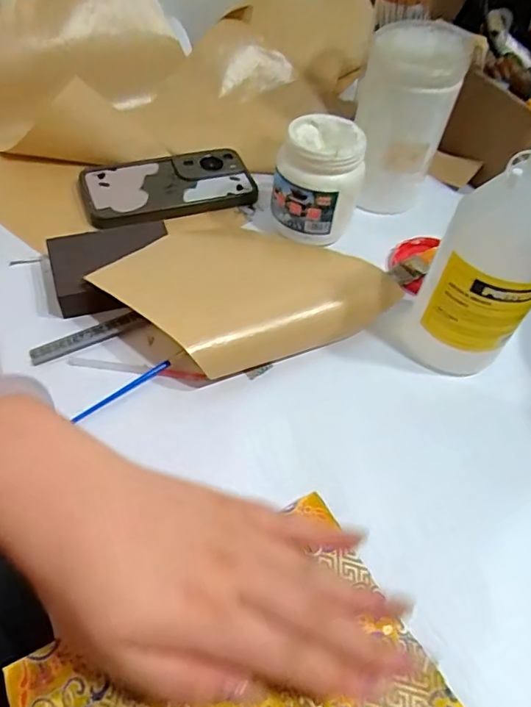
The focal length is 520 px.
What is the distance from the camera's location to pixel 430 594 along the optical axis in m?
0.305

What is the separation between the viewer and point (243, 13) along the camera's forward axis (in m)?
0.593

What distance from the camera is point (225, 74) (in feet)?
1.923

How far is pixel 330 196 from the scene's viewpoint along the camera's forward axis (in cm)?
43.9

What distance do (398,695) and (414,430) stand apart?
0.534 ft

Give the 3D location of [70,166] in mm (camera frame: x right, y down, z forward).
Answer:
(-194, -187, 523)

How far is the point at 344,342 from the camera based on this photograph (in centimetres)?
41.7

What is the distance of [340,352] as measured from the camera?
410mm

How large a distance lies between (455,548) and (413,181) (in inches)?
13.61

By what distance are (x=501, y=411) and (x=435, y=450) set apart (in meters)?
0.068

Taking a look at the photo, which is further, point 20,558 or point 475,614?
point 475,614

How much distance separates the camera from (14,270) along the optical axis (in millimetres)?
438

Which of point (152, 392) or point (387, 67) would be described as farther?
point (387, 67)

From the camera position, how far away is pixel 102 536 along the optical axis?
0.231m

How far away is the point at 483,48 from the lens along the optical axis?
521mm

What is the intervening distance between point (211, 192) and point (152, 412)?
0.244 metres

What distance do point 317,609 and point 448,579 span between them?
0.110 meters

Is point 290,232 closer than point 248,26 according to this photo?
Yes

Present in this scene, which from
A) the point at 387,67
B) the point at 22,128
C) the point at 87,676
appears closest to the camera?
the point at 87,676

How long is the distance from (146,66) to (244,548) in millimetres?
543

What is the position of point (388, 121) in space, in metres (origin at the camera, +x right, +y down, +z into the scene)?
(0.106, -0.200, 0.451)

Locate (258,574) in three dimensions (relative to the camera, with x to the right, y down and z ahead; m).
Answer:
(-0.003, 0.102, 0.241)

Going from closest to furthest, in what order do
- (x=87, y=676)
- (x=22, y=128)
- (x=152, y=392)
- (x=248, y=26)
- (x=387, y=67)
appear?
(x=87, y=676), (x=152, y=392), (x=387, y=67), (x=22, y=128), (x=248, y=26)
